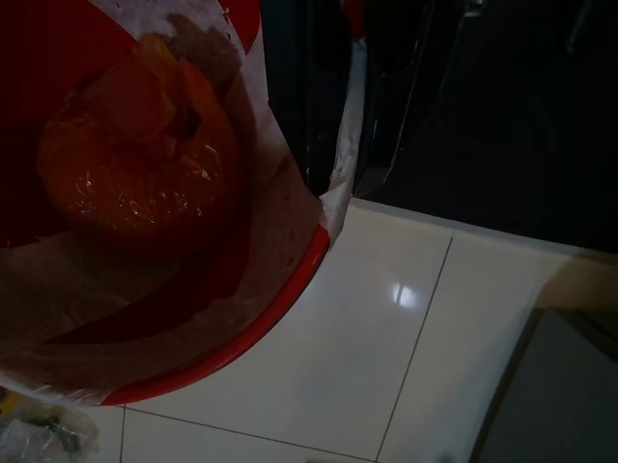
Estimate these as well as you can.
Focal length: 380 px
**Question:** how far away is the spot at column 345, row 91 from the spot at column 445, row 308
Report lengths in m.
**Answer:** Just about 0.779 metres.

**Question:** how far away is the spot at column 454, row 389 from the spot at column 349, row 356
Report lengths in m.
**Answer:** Just about 0.246 metres.

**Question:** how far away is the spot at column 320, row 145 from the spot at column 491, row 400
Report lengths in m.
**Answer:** Just about 0.943 metres.

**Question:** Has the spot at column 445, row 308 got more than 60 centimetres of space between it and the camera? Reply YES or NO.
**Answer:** YES

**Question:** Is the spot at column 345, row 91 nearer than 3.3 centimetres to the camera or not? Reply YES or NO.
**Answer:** NO

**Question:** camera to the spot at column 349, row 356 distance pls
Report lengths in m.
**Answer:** Roughly 0.820 metres from the viewpoint.

